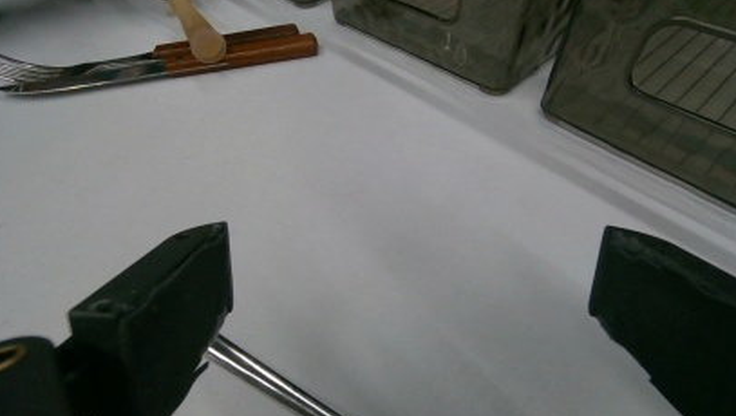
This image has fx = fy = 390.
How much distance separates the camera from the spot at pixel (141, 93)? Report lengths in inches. approximately 9.7 in
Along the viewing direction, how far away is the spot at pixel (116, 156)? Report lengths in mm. approximately 209 mm
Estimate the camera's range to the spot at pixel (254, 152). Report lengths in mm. approximately 203 mm
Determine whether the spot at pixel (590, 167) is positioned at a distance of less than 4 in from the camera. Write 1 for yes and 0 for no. 0
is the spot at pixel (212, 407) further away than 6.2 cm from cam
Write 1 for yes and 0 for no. 1
